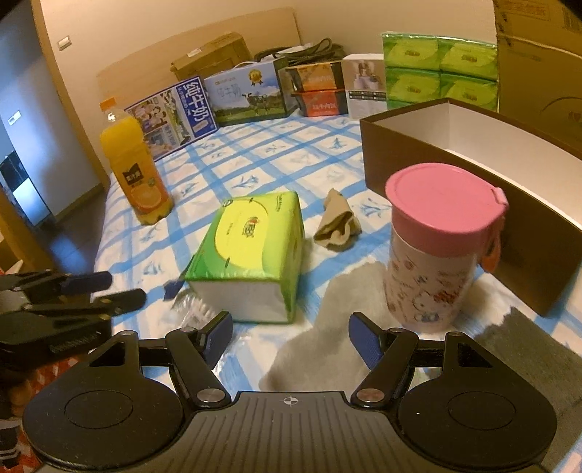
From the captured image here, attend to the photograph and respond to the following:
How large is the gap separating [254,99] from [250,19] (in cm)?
111.0

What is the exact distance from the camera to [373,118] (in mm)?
369

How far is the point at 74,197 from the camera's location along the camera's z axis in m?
2.222

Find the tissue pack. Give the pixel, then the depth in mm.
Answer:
[251, 247], 261 mm

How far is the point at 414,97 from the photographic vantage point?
19.70 inches

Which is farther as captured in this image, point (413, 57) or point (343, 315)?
point (413, 57)

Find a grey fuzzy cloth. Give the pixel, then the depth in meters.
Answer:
(327, 328), 0.249 meters

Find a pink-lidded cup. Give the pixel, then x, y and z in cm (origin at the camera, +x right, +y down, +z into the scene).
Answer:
(437, 247), at (10.2, -0.2, 16.9)

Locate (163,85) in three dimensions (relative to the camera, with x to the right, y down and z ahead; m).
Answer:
(-0.750, -0.986, 1.278)

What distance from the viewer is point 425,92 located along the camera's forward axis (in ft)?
1.563

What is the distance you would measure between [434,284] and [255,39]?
1873 millimetres

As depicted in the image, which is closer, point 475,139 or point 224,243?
point 224,243

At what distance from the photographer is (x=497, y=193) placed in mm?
163

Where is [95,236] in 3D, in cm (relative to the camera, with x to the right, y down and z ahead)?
(-153.4, -11.8, 176.8)

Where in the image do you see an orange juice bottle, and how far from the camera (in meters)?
(135, 164), 0.442 meters

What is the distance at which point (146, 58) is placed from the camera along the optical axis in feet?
3.734

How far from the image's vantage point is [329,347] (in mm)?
232

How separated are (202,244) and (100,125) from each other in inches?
65.22

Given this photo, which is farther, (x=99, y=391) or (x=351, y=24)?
(x=351, y=24)

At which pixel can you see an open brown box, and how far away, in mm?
(473, 146), 420 mm

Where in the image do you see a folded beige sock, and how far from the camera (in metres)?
(337, 222), 0.343 metres

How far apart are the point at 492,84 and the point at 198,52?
145.6 centimetres

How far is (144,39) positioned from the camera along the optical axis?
3.582 ft
